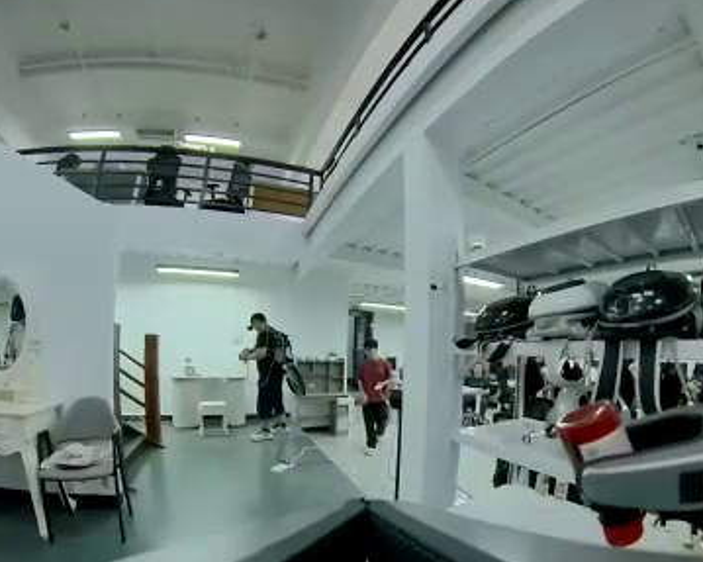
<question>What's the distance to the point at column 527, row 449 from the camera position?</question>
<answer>approx. 0.90 meters</answer>
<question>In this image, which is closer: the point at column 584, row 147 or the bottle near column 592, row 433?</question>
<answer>the bottle near column 592, row 433</answer>
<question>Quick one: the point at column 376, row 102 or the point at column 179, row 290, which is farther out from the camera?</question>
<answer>the point at column 179, row 290</answer>
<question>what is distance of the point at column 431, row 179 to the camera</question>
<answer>approx. 1.57 meters</answer>
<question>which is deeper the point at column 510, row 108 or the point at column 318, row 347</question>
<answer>the point at column 318, row 347</answer>
